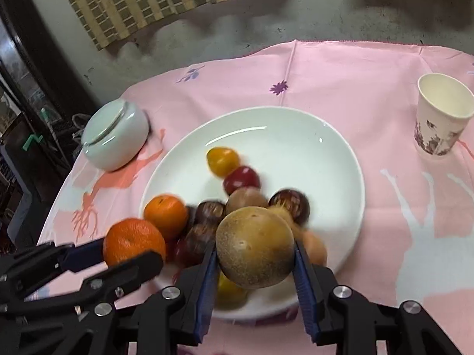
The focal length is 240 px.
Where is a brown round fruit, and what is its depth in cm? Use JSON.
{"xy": [255, 245], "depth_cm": 10.3}
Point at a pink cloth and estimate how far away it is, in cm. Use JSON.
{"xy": [444, 246], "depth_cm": 17.6}
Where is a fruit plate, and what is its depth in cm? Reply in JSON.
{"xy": [291, 148], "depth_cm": 28.3}
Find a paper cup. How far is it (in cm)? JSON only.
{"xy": [446, 105], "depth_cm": 19.5}
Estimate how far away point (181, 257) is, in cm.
20.9
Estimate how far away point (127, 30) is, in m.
0.693
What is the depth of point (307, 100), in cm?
32.1
